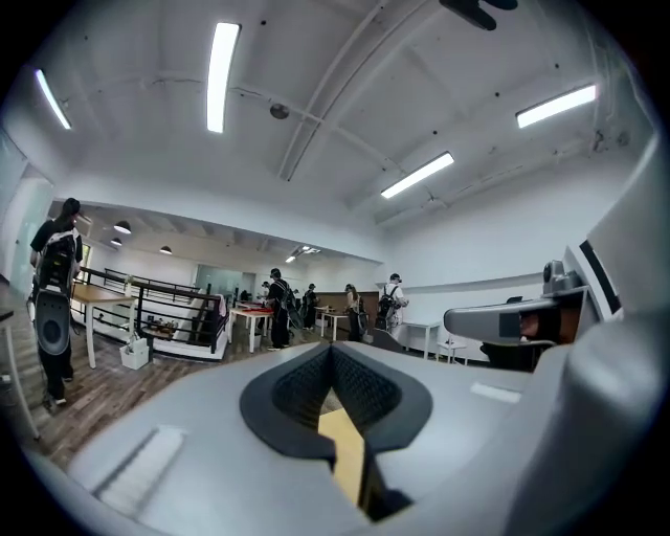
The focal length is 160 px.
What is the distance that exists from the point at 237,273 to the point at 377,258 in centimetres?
507.7

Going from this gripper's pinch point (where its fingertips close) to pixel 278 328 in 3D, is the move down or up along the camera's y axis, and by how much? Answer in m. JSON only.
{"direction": "down", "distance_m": 1.299}

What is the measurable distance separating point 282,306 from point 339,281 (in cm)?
356.8

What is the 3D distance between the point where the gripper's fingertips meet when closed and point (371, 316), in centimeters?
517.1

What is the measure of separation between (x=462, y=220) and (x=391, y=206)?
5.712ft

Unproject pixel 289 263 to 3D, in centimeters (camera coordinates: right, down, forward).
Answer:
(-176.1, -9.2, 634.3)

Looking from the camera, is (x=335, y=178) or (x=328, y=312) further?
(x=328, y=312)

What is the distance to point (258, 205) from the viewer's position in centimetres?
277.9

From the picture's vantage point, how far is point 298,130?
1.99 metres

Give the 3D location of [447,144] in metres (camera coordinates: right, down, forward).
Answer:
(1.959, -2.059, 1.946)

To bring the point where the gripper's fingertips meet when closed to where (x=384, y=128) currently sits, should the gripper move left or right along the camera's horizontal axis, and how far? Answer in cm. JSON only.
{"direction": "right", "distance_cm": 82.0}

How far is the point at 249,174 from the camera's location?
9.004 ft

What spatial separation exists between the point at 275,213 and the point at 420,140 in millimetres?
2938

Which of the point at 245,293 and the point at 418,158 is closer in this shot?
the point at 418,158

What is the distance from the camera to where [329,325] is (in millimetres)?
6599

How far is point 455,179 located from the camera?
2.59 m

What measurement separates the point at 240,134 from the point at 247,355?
4055 millimetres

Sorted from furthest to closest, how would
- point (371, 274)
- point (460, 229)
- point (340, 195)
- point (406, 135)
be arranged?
1. point (371, 274)
2. point (340, 195)
3. point (460, 229)
4. point (406, 135)

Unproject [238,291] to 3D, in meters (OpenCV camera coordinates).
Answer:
(-3.555, 0.985, 5.418)

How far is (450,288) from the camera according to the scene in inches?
113.62

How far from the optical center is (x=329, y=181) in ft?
10.95

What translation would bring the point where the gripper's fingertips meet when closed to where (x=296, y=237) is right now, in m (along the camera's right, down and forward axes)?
(-0.726, -0.627, 3.002)

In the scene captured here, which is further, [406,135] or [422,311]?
[422,311]

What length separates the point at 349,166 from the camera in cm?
287.9

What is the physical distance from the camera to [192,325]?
2.08 metres

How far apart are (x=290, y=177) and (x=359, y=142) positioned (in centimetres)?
173.1

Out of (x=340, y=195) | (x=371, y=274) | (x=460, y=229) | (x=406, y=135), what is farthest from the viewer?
(x=371, y=274)
